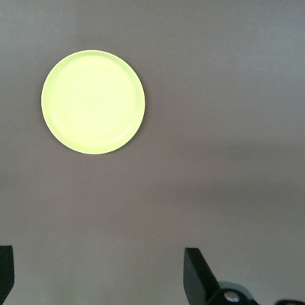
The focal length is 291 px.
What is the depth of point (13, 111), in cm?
53.5
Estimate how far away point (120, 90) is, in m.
0.52
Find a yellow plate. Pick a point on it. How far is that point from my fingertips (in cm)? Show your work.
Where the fingertips would meet: pixel (101, 255), depth ≈ 16.4 cm
Yellow plate: pixel (94, 103), depth ≈ 52.5 cm
Ahead = object depth − fingertip depth = 52.5 − 16.4 = 36.1 cm
Right of the fingertips ≈ -3.7 cm
Down from the fingertips ≈ -14.4 cm
Total distance = √(ahead² + right² + down²) = √(36.1² + (-3.7)² + (-14.4)²) = 39.0 cm
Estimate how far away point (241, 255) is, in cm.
58.0
